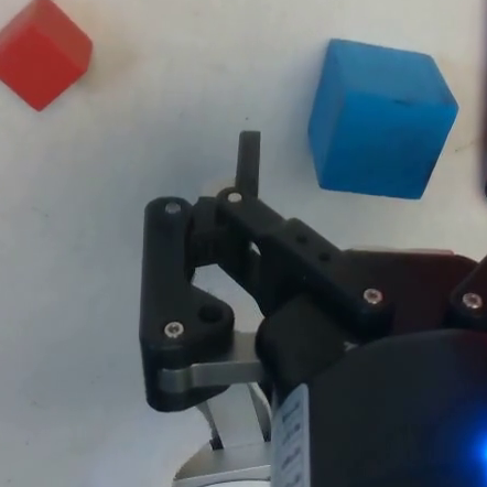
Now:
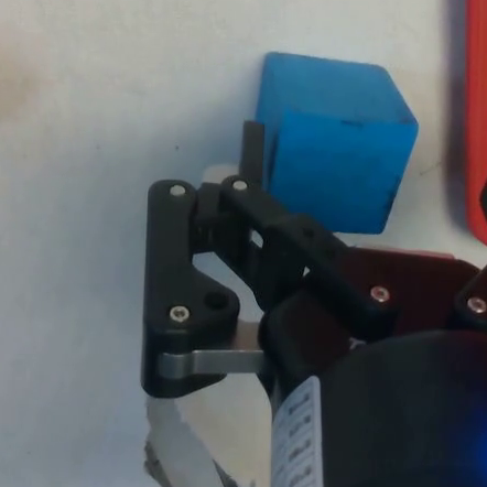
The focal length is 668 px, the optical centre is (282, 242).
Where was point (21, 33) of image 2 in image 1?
[127, 15]
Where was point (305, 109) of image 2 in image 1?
[363, 90]
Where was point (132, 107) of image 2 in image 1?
[212, 81]
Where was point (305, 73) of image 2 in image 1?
[363, 58]
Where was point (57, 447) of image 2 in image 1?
[121, 376]
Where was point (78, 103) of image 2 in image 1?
[168, 75]
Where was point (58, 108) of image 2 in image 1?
[151, 79]
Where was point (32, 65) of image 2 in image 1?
[133, 42]
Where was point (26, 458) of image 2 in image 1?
[93, 384]
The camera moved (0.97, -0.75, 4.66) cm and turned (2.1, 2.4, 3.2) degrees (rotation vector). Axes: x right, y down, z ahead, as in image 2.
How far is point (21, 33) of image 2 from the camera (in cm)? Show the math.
Match in image 1: (127, 15)
Lens distortion: small
Without the rotation = (127, 15) rotated by (-2.1, -2.4, -3.2) degrees = (87, 49)
Disparity in x = 87 - 21 = 66 px
Pixels from centre = 87 - 282 = -195 px
Depth = (focal length × move right - pixels from centre × move ahead) / disparity = (668 × 0.97 - (-195) × 4.66) / 66 = (647.96 - (-908.7)) / 66 = 1556.66 / 66 = 23.6 cm
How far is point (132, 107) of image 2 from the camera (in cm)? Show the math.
Match in image 1: (212, 81)
Lens distortion: small
Without the rotation = (212, 81) rotated by (-2.1, -2.4, -3.2) degrees = (176, 111)
Disparity in x = 176 - 132 = 44 px
Pixels from centre = 176 - 282 = -106 px
Depth = (focal length × move right - pixels from centre × move ahead) / disparity = (668 × 0.97 - (-106) × 4.66) / 44 = (647.96 - (-493.96)) / 44 = 1141.92 / 44 = 26.0 cm
